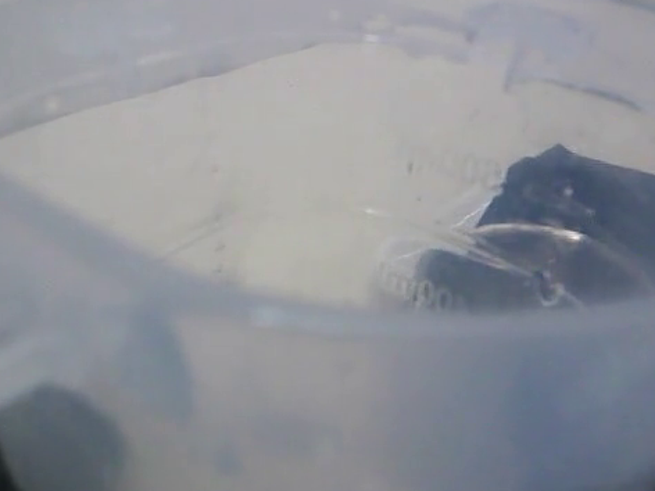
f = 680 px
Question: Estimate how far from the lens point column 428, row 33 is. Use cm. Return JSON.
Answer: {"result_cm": 62.3}

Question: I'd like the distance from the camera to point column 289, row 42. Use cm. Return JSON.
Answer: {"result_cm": 57.0}

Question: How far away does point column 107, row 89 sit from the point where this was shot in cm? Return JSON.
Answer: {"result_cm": 47.5}

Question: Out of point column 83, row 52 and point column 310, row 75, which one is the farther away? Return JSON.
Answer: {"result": "point column 310, row 75"}

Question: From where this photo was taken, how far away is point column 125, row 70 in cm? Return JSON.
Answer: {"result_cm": 47.8}

